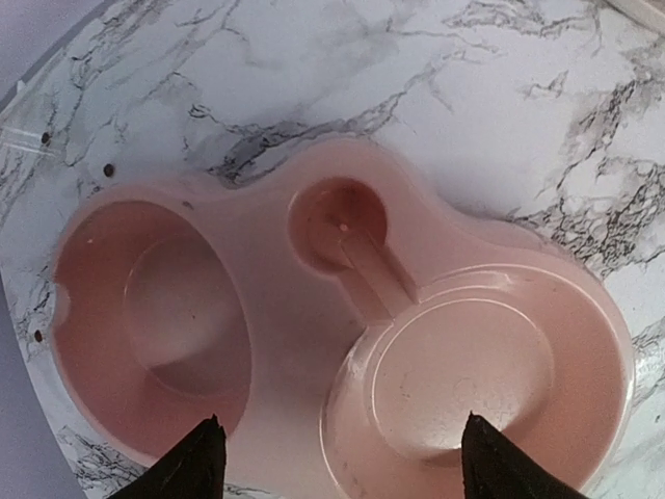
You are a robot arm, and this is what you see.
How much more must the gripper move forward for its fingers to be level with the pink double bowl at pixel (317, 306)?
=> About 0.040 metres along the axis.
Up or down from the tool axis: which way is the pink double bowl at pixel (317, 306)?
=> It's up.
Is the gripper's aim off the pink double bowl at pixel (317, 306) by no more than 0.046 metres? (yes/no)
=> Yes
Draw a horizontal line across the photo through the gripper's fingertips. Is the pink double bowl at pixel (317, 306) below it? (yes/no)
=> No.
